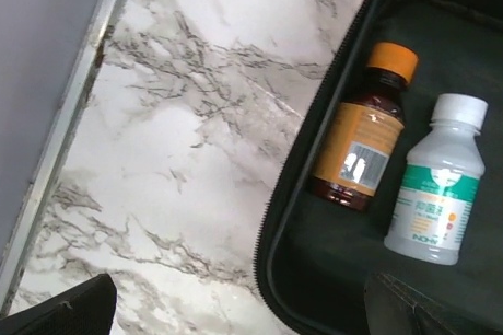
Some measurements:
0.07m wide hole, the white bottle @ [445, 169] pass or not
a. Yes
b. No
a
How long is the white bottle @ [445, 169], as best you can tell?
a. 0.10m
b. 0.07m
a
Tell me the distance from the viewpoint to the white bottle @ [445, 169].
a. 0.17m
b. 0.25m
b
